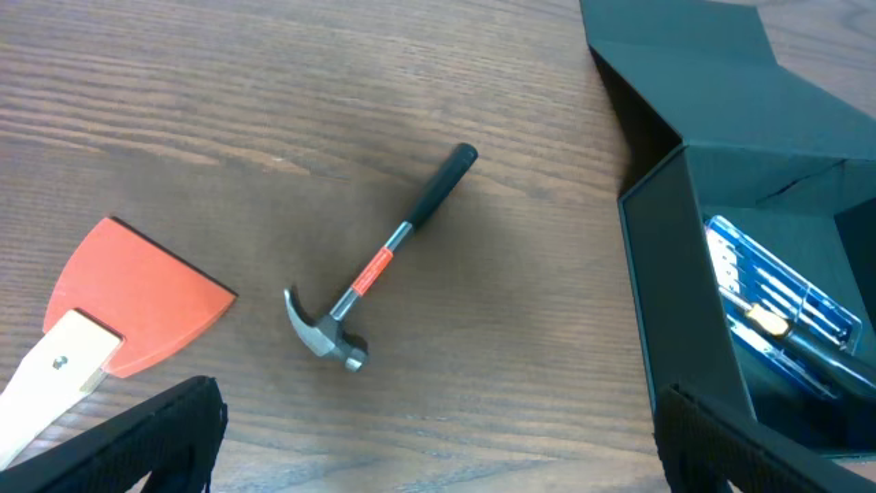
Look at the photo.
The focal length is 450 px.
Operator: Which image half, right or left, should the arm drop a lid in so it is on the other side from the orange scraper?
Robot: right
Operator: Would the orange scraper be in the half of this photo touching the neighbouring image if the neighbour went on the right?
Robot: no
